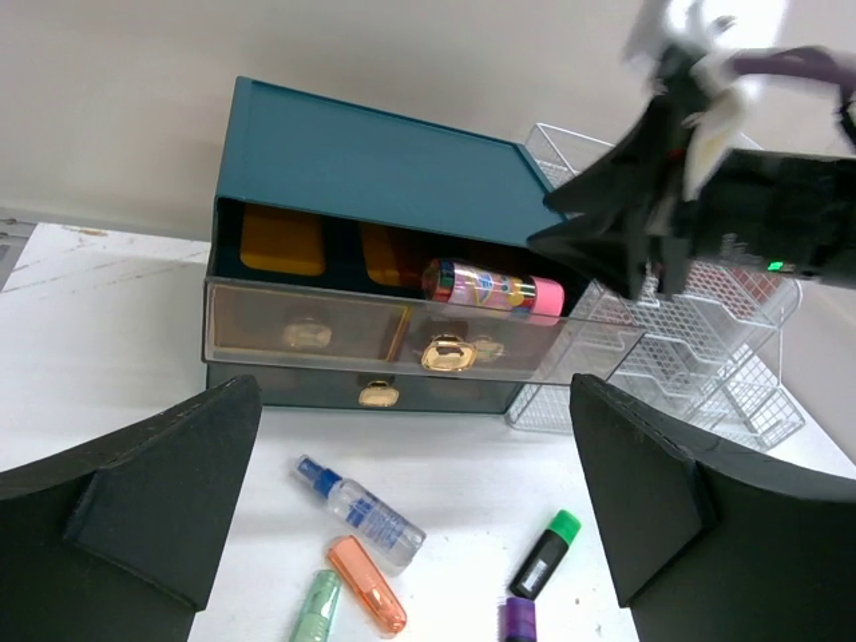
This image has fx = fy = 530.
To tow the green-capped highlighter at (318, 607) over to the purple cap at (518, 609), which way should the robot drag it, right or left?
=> right
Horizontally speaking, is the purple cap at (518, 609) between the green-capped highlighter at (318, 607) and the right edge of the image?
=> yes
